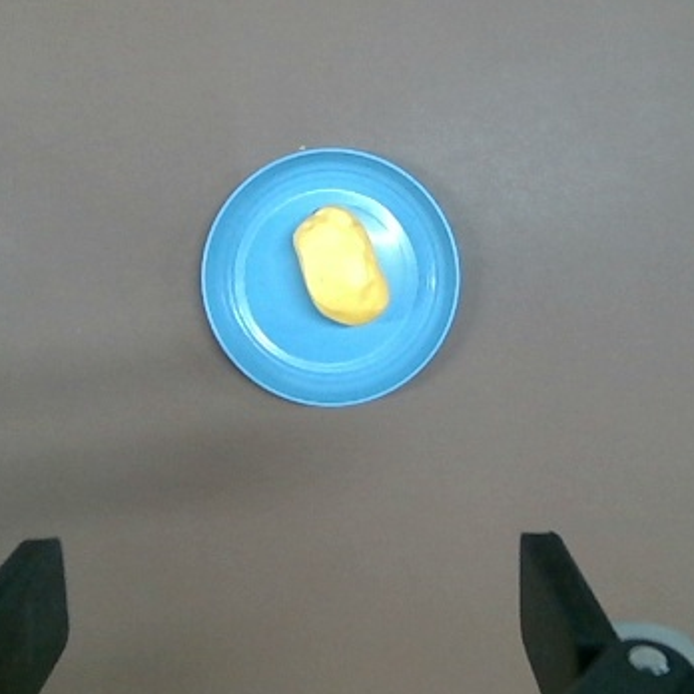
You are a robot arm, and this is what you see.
does the tool need to go right to center on the yellow potato at (346, 282)
yes
How far past the fingertips, in the pointing direction, is the yellow potato at (346, 282)?
15.8 in
How far ahead of the fingertips is the plate at (306, 357), measured along the gripper's pointing direction?
17.3 in
